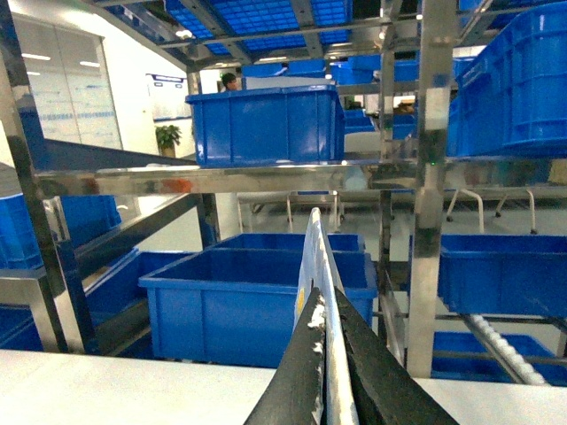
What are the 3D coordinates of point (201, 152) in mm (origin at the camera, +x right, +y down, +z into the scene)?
(-214, -157, 848)

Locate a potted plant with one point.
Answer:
(166, 137)

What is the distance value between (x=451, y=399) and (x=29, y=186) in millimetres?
766

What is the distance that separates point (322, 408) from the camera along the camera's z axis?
0.064 metres

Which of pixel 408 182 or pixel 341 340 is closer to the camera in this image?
pixel 341 340

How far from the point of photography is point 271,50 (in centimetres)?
106.7

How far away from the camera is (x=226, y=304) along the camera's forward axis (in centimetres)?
68.5

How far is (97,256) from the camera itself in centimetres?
82.7

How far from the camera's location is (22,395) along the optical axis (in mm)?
592

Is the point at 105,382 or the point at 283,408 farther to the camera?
the point at 105,382

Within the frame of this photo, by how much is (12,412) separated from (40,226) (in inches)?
11.89

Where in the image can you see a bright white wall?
(124, 80)

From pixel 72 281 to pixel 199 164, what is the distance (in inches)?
14.44

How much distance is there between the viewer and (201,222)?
4.633 feet

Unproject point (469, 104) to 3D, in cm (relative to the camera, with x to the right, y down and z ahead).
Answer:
(31.8, -20.6, 64.3)

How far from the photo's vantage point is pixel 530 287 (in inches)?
36.58

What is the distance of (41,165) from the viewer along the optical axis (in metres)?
0.616

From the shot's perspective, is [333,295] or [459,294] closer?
[333,295]

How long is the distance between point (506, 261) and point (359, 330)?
1.006 metres
